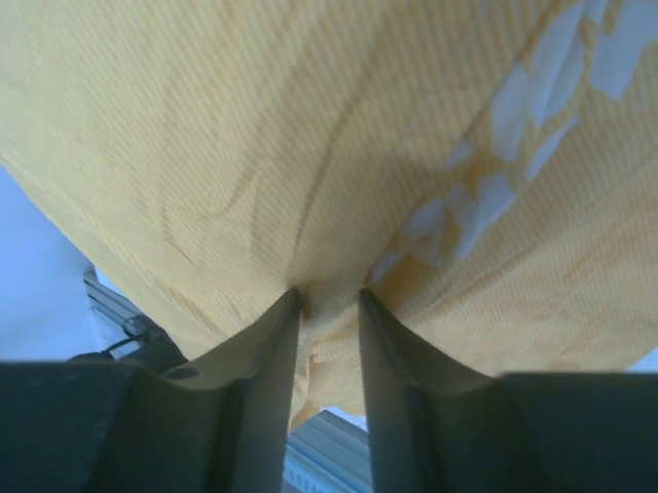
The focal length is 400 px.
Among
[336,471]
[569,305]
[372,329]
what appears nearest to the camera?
[372,329]

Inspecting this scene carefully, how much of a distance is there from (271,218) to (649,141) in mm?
115

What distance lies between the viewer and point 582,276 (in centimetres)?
15.3

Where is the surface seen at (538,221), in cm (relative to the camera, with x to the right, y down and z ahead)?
(6.9, -1.0, 13.0)

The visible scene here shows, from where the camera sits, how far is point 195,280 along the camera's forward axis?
0.177 metres

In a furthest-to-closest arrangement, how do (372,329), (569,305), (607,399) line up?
(569,305)
(372,329)
(607,399)

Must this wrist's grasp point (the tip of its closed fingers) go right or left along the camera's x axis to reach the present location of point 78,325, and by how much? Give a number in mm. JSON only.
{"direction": "left", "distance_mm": 493}

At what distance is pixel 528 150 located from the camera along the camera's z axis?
112mm

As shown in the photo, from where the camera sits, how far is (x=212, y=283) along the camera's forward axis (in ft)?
0.568

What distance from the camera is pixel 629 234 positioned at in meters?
0.138

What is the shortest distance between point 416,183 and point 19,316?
2.726 feet

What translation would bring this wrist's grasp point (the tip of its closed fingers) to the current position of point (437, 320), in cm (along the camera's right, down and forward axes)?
(4.8, 1.2, 1.7)

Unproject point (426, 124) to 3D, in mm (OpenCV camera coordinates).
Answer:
(27, -35, 108)

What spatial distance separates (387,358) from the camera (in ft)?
0.283

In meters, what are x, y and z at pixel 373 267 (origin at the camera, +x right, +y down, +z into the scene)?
(0.017, 0.006, 0.144)

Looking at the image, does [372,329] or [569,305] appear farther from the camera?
[569,305]

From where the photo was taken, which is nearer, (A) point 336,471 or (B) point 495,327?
(B) point 495,327

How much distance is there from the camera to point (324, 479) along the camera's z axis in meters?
0.424

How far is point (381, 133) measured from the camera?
11.0 centimetres

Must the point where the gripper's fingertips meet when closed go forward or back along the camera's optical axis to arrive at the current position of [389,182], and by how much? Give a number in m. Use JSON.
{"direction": "back", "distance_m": 0.030}

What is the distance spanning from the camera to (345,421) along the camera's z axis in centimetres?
38.0

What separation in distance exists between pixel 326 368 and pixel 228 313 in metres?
0.057

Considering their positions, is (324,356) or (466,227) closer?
(466,227)

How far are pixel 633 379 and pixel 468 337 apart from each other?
15.2 cm

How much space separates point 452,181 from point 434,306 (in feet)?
0.188

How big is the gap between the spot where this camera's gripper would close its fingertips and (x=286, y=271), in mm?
17
